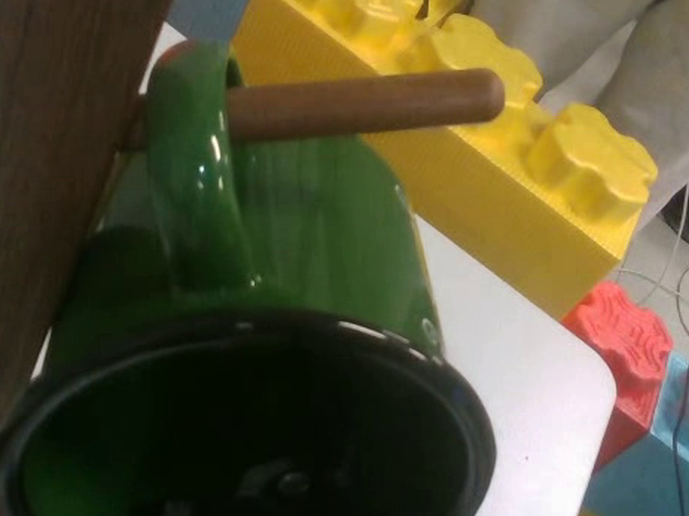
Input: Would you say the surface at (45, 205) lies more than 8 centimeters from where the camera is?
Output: Yes.
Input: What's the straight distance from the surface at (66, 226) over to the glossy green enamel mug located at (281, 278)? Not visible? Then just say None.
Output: 3.7 centimeters.
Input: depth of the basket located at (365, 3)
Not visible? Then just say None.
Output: None
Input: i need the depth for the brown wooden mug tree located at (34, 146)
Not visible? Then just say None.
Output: 13.8 centimeters.
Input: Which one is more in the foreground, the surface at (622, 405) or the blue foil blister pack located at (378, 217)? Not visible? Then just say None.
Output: None
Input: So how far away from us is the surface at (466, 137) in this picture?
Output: 84.8 centimeters.
